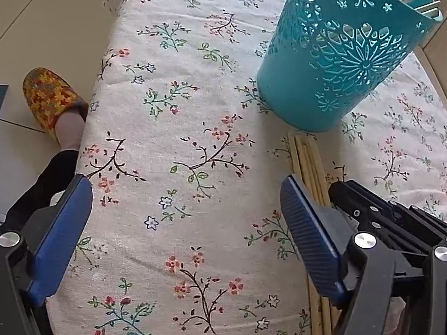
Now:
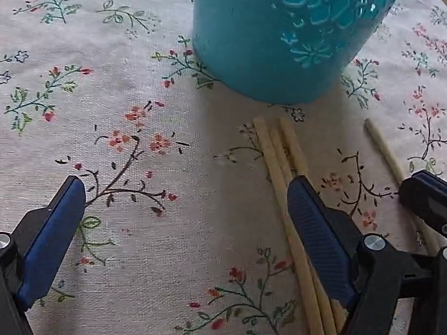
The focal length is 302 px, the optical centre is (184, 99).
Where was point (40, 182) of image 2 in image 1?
[172, 149]
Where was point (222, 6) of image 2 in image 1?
[288, 71]
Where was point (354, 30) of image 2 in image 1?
[353, 96]
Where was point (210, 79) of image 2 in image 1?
[266, 108]
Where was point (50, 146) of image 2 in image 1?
[176, 129]
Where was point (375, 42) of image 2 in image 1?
[367, 103]
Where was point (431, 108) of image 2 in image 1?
[396, 151]
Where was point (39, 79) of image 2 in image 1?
[164, 86]
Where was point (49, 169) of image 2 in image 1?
[177, 142]
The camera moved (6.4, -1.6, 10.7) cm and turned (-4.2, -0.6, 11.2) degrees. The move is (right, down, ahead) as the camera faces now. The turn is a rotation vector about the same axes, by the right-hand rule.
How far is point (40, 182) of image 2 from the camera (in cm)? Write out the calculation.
Match in image 1: (172, 149)
Lens distortion: too large to triangulate
Estimated depth ≈ 12.3 cm
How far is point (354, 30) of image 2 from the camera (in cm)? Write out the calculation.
Match in image 1: (353, 96)
Lens distortion: too large to triangulate
Estimated depth ≈ 11.4 cm
